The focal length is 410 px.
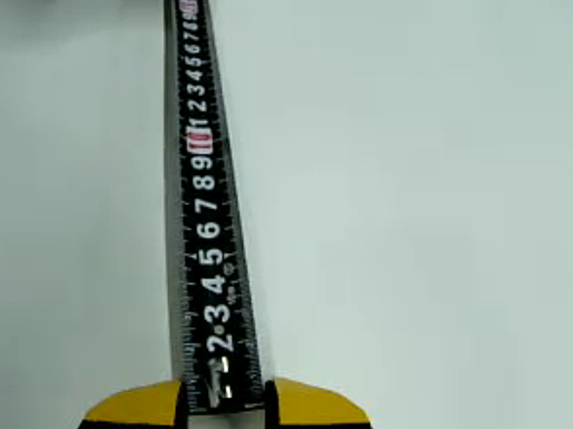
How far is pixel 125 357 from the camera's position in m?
0.132

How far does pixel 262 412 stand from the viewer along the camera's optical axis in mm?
131

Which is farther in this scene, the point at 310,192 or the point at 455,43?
the point at 455,43

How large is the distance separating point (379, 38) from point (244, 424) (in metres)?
0.213

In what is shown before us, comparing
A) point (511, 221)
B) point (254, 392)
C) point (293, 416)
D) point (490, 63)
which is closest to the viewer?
point (293, 416)

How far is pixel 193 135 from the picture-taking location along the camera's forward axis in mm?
170

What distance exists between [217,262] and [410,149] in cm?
10.5

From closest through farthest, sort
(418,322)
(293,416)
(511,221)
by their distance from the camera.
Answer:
(293,416) → (418,322) → (511,221)

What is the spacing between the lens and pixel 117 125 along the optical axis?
17.9 centimetres

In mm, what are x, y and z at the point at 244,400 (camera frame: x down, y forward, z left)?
(57, 116, 11)

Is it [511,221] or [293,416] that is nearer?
[293,416]

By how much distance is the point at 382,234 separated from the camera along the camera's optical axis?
16.8 centimetres

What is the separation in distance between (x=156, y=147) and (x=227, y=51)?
0.074m

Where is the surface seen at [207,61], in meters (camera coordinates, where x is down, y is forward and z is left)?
(-0.076, 0.193, 0.038)

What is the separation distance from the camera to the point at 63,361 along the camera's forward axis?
0.417ft

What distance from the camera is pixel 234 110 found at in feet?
0.629

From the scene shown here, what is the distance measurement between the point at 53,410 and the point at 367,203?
14.8 centimetres

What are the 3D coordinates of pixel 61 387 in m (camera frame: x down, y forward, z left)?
(0.064, 0.123, 0.078)

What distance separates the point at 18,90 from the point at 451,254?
233 mm

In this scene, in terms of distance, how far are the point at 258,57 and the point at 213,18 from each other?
46mm

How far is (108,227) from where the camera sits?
0.153m

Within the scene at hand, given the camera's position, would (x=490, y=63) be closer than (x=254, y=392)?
No

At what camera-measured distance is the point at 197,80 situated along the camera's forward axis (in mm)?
185
